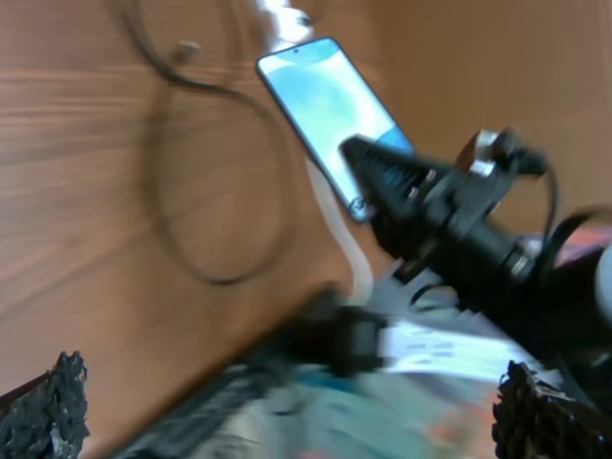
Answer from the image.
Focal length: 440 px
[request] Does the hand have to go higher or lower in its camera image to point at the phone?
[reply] Up
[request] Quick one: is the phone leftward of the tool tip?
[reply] No
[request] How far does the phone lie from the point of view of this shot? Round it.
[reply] 34 centimeters
